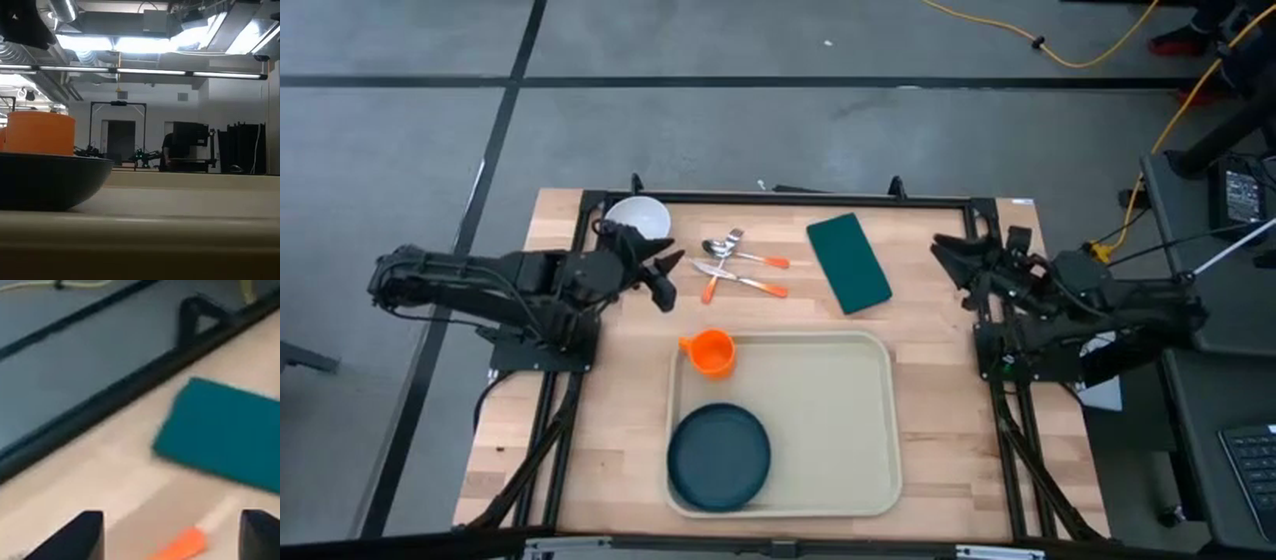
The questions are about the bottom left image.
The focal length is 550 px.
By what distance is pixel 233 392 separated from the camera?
58.6 centimetres

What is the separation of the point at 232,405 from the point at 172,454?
9.8 centimetres

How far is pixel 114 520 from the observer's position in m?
0.450

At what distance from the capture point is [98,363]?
7.273 feet

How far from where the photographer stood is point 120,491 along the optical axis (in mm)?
476

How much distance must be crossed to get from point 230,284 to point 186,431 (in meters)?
2.448

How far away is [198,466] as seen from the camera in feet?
1.646

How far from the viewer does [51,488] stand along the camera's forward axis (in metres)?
0.474

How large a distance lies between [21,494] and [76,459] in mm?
65

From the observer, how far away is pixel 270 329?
70.6cm

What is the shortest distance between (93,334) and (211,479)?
1.969 meters

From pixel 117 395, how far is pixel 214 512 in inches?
6.58

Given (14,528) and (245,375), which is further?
(245,375)

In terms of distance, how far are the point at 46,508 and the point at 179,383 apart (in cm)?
22.5

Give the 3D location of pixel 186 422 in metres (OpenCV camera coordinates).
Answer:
(0.045, 0.003, 0.545)

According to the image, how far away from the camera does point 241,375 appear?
0.625 meters

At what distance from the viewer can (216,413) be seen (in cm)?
55.6

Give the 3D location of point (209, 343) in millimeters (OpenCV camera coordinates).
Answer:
(81, -90, 656)

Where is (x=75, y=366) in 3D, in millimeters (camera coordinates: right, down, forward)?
(-263, -211, 2187)
